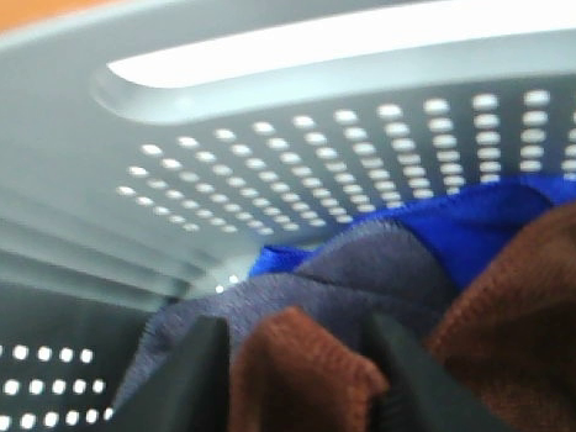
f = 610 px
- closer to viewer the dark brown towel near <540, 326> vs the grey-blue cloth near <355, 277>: dark brown towel
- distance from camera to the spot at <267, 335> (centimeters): 12.7
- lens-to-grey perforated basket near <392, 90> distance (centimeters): 13.1
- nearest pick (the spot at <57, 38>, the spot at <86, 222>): spot at <57, 38>
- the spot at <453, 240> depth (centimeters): 19.0
